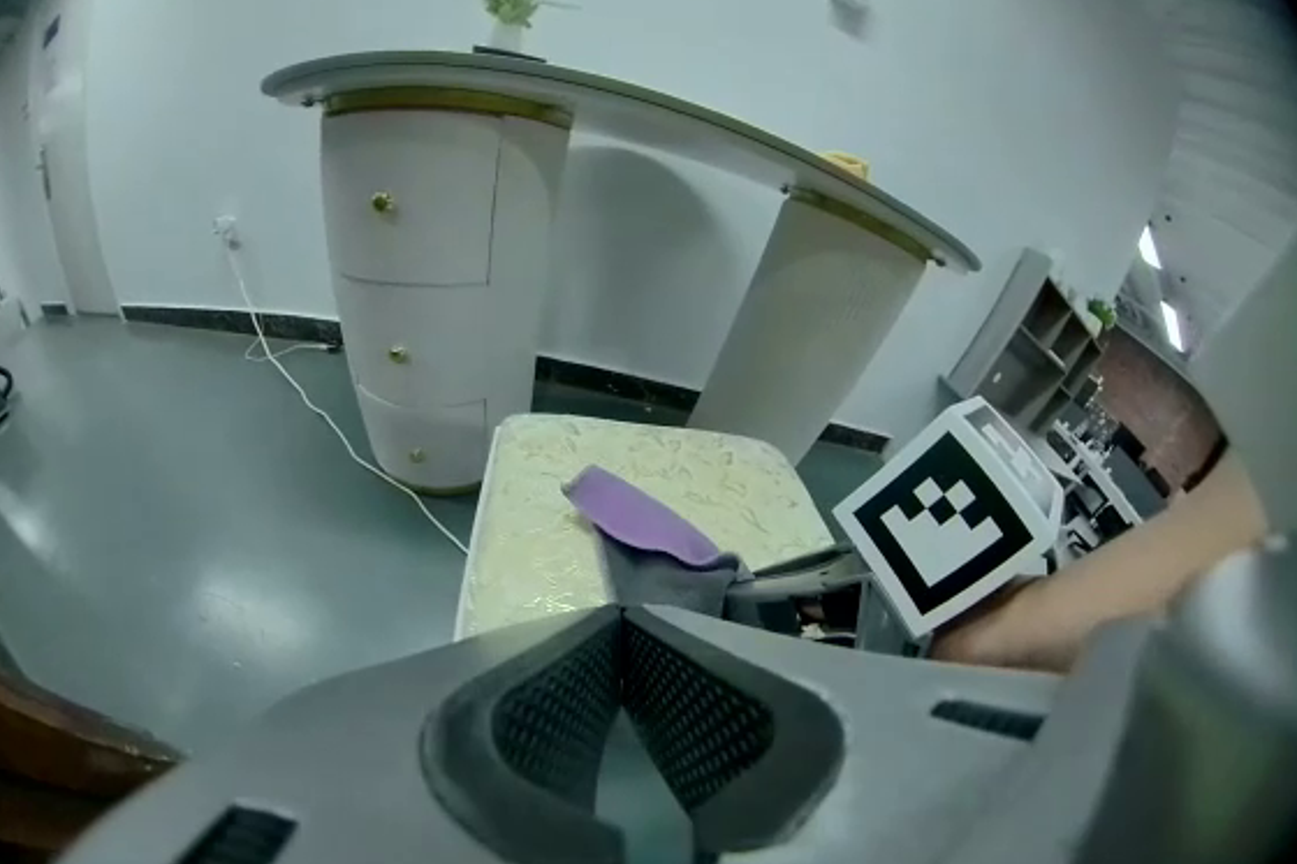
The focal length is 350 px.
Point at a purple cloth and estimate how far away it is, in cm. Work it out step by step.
Position in the image: (614, 503)
Edges: (575, 480), (706, 567)
Apparent span = √((706 − 575)² + (567 − 480)²) = 157 px
Real span ≈ 11.9 cm
Depth = focal length × real span ÷ apparent span = 350 × 11.9 ÷ 157 = 26.5 cm
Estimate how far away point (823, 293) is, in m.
0.49
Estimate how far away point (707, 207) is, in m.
0.78
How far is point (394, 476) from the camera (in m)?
0.70
